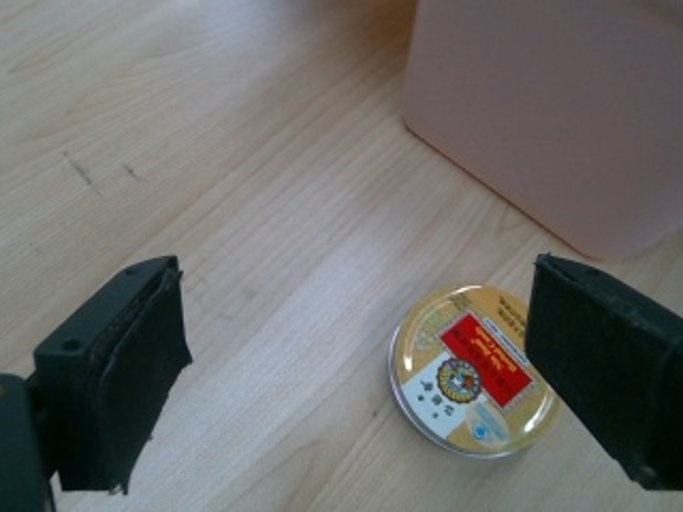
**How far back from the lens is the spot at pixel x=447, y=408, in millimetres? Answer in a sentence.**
The z-distance from the camera to the spot at pixel x=447, y=408 is 184 millimetres.

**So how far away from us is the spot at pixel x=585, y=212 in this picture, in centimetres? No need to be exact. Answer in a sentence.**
The depth of the spot at pixel x=585, y=212 is 23 centimetres.

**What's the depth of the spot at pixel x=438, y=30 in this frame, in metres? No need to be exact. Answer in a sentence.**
The spot at pixel x=438, y=30 appears at a camera distance of 0.22 metres.

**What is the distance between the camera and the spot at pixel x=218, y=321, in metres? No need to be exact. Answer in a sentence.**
Seen from the camera, the spot at pixel x=218, y=321 lies at a depth of 0.22 metres.

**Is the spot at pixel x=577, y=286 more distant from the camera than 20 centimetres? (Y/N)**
N

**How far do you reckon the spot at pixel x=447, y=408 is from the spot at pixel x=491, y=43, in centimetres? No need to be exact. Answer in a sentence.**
The straight-line distance between the spot at pixel x=447, y=408 and the spot at pixel x=491, y=43 is 15 centimetres.

